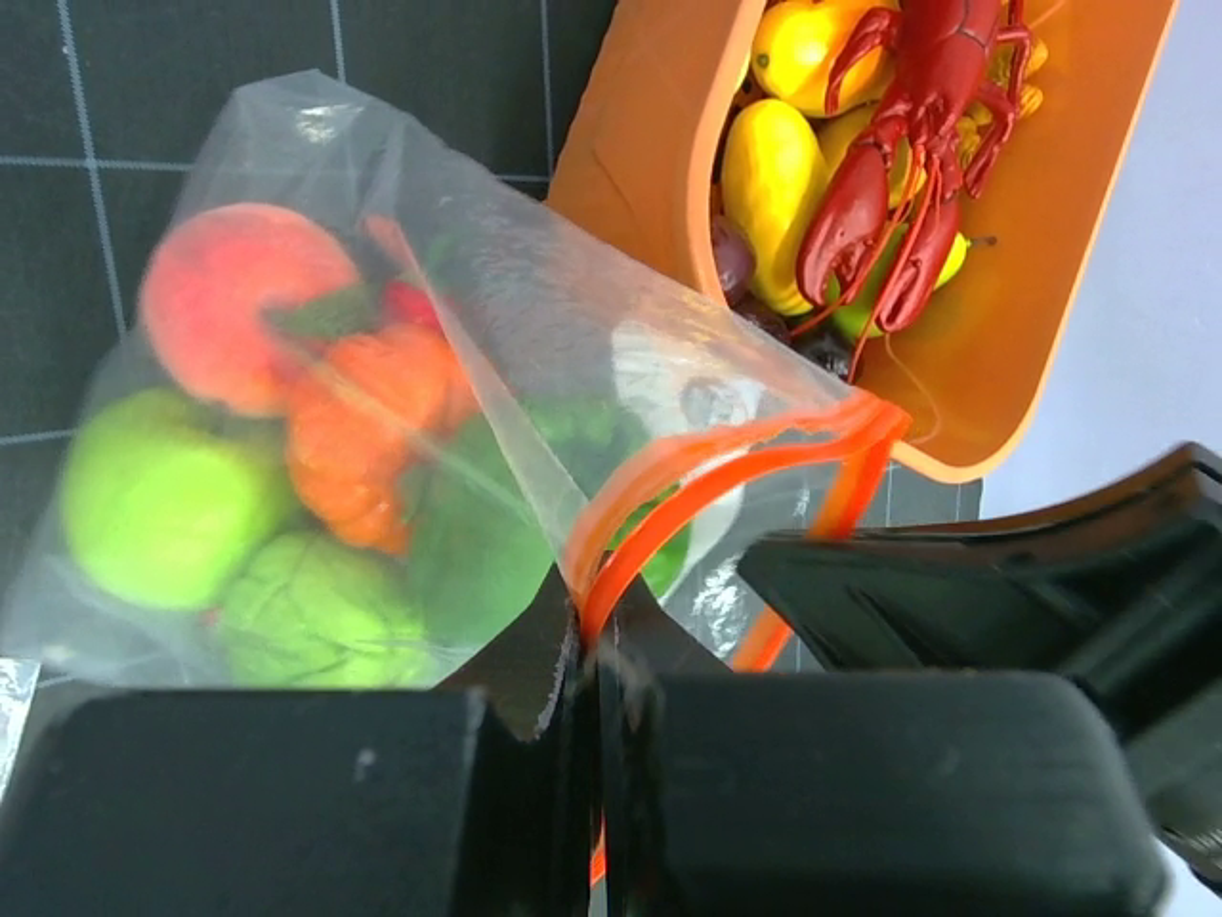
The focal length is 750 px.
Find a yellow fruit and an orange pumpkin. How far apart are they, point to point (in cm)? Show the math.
Yellow fruit: at (774, 167), depth ≈ 40.5 cm
Orange pumpkin: at (388, 390), depth ≈ 29.3 cm
Gap across the image ≈ 21.9 cm
Depth gap = 40.5 - 29.3 = 11.2 cm
Distance = √(gap across the image² + depth gap²) = √(21.9² + 11.2²) = 24.6 cm
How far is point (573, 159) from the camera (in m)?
0.369
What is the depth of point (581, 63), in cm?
40.9
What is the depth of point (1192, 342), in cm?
60.9
